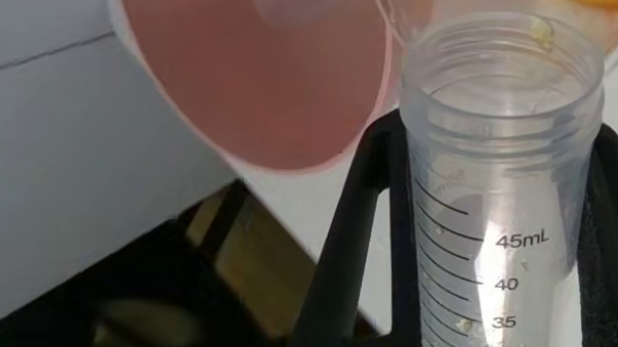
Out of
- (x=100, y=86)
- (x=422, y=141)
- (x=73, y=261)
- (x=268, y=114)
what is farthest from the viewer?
(x=73, y=261)

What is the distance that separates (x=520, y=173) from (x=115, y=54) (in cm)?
45.4

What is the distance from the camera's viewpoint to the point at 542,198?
0.340 ft

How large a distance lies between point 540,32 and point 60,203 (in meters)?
0.586

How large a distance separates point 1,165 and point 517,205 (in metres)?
0.491

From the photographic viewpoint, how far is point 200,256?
1161 mm

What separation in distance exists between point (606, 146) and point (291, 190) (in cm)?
32.4

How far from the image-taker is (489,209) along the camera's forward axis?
0.346ft

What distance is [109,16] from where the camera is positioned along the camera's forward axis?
18.57 inches

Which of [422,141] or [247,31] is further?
[247,31]

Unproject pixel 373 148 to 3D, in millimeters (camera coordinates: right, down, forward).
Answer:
(12, -4, 120)

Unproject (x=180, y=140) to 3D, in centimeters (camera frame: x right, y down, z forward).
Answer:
(-12.8, -3.5, 72.6)

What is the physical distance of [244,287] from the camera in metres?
1.179

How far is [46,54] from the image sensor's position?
46.0cm

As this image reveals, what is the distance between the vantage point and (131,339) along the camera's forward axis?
1016 millimetres

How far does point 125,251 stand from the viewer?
1.083 meters

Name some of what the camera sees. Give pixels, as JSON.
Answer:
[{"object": "clear graduated test tube", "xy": [492, 255]}]

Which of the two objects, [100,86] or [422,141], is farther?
[100,86]
